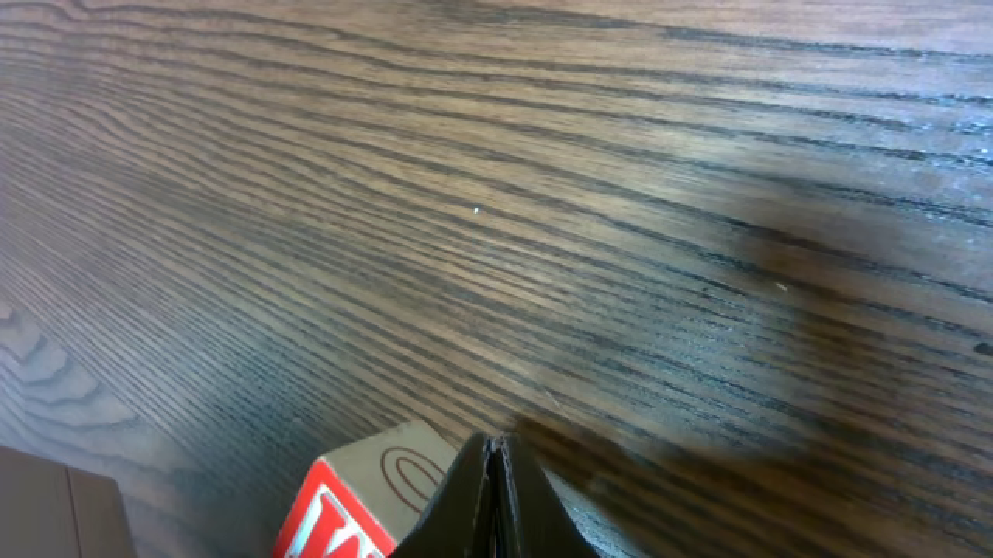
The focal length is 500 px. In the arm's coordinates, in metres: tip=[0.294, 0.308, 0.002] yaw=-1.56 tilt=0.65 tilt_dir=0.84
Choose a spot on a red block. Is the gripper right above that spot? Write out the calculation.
Red block: pixel (349, 512)
Going straight down, the gripper lands at: (520, 442)
Offset right in the image ≈ -0.019 m
Offset up in the image ≈ -0.008 m
Image right, in the arm's axes = (cos(yaw), sin(yaw)) = (cos(-1.56), sin(-1.56)) = (0.011, -1.000)
Image up, in the arm's axes = (-sin(yaw), cos(yaw)) = (1.000, 0.011)
Move = offset right * image right + offset up * image up = -0.019 * (0.011, -1.000) + (-0.008) * (1.000, 0.011) = (-0.008, 0.019) m
Goal = tip + move = (0.294, 0.308) + (-0.008, 0.019) = (0.286, 0.327) m
Distance to move = sqrt((-0.008)^2 + 0.019^2) = 0.021 m
Lined up (within 0.02 m)? 0.021 >= 0.02, so no
